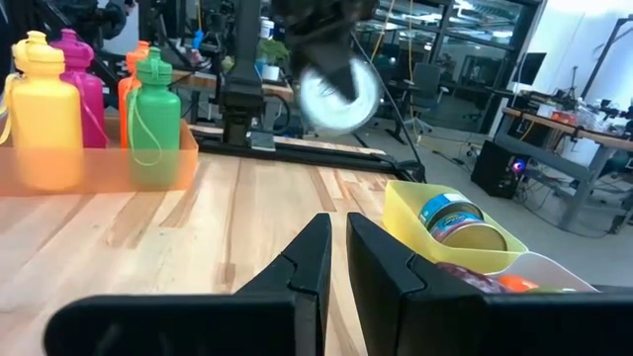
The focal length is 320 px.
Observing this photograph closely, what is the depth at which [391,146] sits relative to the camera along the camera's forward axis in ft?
12.749

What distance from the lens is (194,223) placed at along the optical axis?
426 mm

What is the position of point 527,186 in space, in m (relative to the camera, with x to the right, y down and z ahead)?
(2.229, 0.112, 3.327)

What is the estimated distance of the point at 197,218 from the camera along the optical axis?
44.0 cm

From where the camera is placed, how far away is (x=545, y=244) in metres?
2.503

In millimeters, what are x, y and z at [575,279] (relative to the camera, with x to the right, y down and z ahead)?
(258, 103, 314)

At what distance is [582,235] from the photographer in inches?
110.06

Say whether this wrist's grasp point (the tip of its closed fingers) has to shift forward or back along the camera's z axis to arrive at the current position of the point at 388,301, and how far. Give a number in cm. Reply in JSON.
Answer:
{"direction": "back", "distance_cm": 4.4}

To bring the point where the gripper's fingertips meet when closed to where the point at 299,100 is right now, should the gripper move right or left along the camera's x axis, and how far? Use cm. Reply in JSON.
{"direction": "left", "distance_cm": 2.7}

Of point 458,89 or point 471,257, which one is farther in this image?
point 458,89

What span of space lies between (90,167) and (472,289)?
0.501 meters

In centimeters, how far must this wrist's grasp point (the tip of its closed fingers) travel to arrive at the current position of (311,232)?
2.4

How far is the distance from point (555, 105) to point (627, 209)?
1.158 metres

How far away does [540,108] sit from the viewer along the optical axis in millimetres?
3238

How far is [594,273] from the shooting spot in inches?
88.20

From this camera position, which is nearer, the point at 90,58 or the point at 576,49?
the point at 90,58

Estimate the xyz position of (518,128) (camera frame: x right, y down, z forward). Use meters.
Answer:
(2.217, -0.517, 3.453)

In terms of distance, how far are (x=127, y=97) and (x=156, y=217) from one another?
186 mm

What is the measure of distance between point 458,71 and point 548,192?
2.273 metres

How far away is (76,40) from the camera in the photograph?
46.3 centimetres

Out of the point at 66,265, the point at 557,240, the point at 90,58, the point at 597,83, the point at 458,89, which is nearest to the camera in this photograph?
the point at 66,265

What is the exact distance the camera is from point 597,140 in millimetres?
2509

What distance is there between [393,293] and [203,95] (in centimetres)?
168.2

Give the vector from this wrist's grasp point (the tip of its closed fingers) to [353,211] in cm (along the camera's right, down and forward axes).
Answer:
(5.6, 4.2, 43.8)

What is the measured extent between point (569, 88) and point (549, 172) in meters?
1.156

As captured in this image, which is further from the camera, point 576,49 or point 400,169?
point 576,49

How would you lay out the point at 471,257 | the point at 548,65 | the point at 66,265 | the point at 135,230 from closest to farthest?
the point at 66,265 < the point at 471,257 < the point at 135,230 < the point at 548,65
